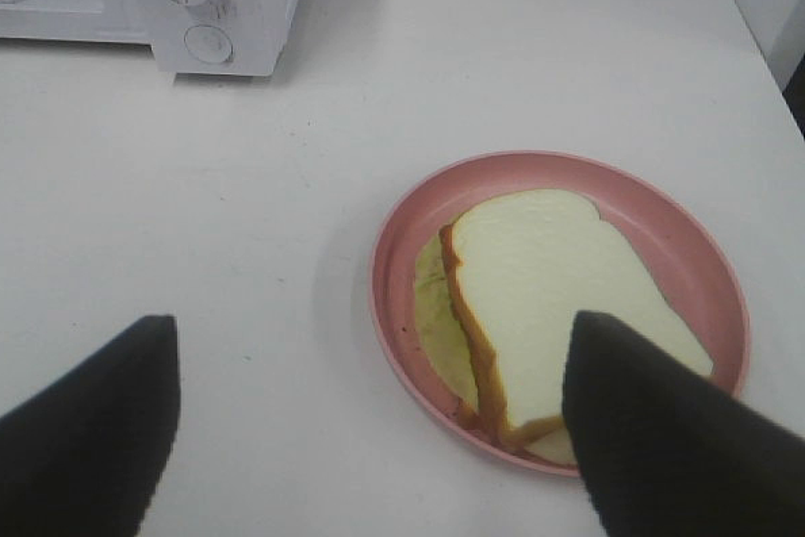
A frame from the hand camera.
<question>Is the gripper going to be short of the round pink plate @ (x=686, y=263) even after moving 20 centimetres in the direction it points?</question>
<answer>Yes.</answer>
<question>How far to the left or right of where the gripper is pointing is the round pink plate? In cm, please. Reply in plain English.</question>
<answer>To line the gripper up with the round pink plate, it needs to move 19.7 centimetres right.</answer>
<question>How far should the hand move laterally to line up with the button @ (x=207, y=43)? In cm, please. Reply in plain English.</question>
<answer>With respect to the gripper tips, the lateral displacement of the button @ (x=207, y=43) is 11.6 centimetres left.</answer>
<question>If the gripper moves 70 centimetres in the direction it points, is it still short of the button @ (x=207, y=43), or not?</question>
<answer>No.</answer>
